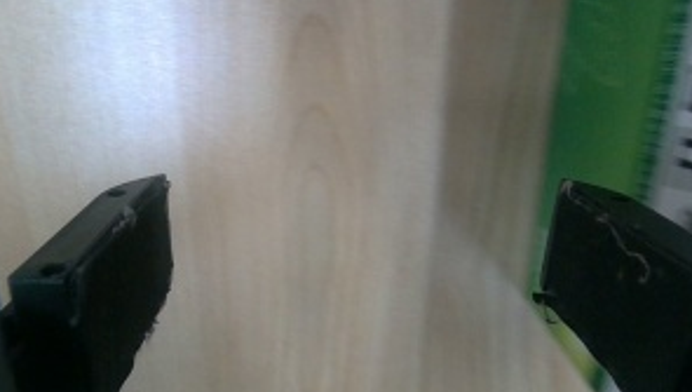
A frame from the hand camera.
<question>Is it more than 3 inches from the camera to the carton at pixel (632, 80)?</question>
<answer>Yes.</answer>
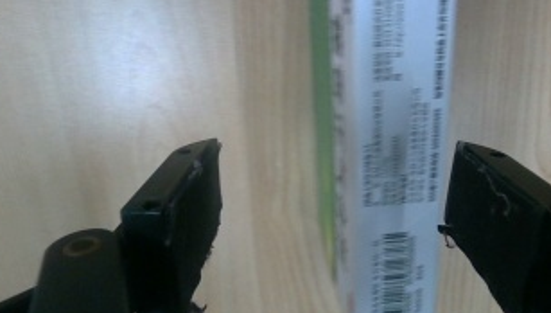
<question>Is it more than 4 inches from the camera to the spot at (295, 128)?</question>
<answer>Yes.</answer>
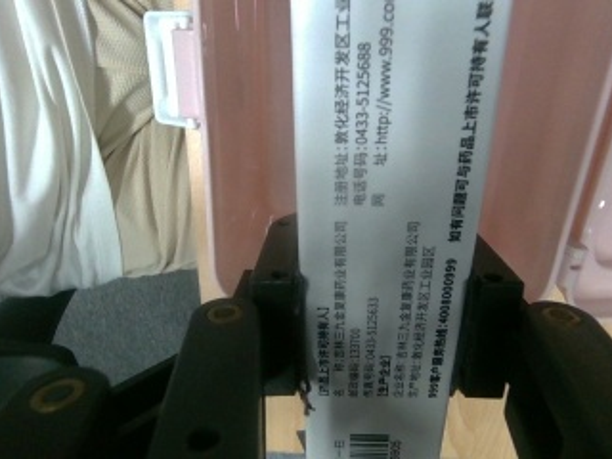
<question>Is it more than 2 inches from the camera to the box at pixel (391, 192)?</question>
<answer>Yes.</answer>
